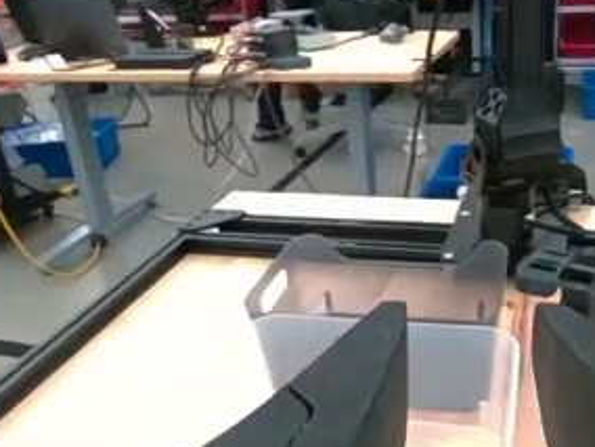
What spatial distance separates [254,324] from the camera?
521 mm

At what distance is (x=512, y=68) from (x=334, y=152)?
301.6cm

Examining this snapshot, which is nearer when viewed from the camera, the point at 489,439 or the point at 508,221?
the point at 489,439

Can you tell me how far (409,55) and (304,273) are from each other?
5.714 ft

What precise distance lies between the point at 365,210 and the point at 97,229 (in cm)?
245.6

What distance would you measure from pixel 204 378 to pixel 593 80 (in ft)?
12.572

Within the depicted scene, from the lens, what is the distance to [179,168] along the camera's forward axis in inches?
148.61

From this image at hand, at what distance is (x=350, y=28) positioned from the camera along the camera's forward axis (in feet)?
8.732

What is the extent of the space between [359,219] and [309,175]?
2.519m

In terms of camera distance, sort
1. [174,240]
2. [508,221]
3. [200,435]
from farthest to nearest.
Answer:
1. [174,240]
2. [508,221]
3. [200,435]

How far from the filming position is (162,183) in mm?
3591

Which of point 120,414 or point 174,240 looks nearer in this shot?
point 120,414

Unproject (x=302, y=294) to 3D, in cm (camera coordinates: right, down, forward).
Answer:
(0.7, 6.6, 63.5)

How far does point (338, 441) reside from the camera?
6.4cm

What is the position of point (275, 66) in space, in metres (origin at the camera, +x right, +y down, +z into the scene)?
(-0.062, -0.496, 2.181)

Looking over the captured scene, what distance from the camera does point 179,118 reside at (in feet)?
15.354

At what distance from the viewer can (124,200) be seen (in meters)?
3.422

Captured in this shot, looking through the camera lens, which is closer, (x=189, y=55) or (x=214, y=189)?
(x=189, y=55)

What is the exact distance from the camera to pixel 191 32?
2702 millimetres

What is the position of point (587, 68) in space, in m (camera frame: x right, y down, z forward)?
(1.719, -0.925, 3.805)

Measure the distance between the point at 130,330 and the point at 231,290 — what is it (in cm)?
10.6

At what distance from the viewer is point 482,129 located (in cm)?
63.5

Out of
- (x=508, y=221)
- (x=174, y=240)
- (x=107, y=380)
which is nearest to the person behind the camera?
(x=107, y=380)
